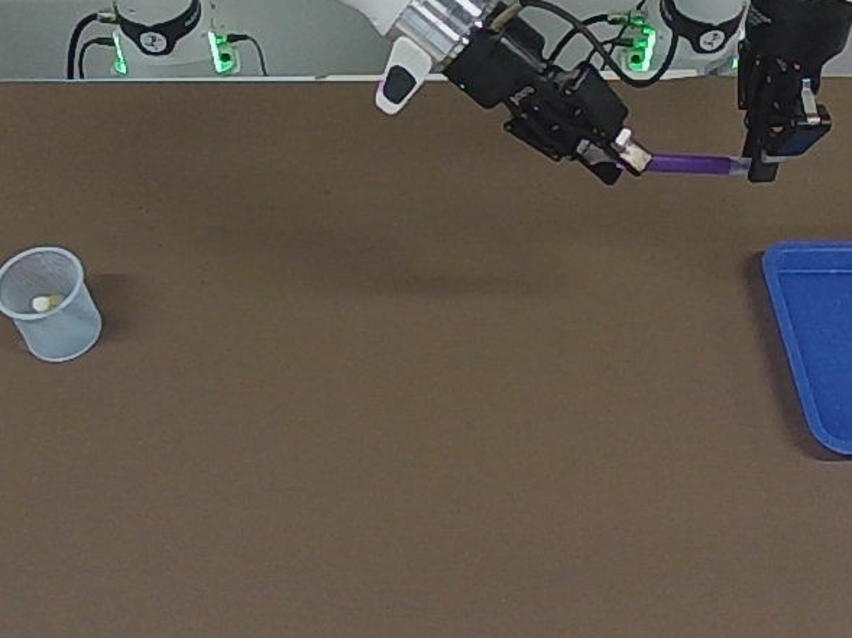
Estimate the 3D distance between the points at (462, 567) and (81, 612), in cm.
35.8
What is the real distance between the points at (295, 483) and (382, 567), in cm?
12.3
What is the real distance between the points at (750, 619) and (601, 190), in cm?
52.7
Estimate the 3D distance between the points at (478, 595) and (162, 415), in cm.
37.8
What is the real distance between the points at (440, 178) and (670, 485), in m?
0.469
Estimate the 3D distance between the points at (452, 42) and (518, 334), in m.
0.429
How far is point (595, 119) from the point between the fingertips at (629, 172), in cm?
8.4
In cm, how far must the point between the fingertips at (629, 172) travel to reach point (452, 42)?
19.0
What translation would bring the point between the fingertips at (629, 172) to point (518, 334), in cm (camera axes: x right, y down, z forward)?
-7.0, 16.1, 26.7
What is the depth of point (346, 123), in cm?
119.4
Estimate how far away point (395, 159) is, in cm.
116.2
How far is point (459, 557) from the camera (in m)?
0.866
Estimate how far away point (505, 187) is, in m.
1.135
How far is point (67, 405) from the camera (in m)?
0.947
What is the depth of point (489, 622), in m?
0.832
